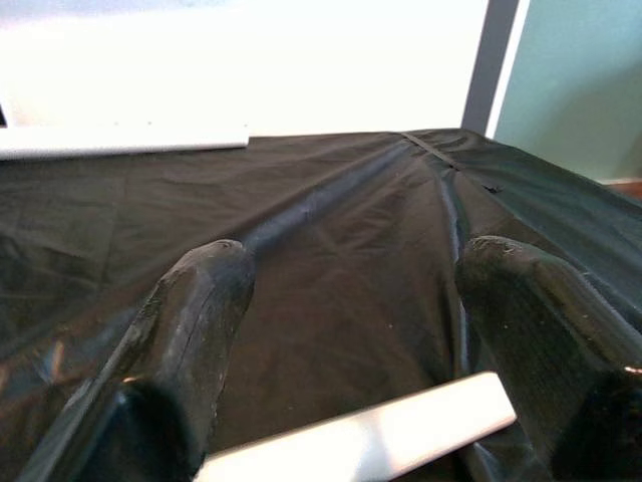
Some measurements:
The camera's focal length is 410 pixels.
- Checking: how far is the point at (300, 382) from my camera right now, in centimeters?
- 21.8 cm.
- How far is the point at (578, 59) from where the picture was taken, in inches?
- 36.1 in.
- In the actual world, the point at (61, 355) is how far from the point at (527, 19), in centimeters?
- 99.4 cm.
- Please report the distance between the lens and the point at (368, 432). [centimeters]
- 16.6 cm.
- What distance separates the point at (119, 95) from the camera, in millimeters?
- 652 mm.
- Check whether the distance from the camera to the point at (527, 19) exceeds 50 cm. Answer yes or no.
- Yes.
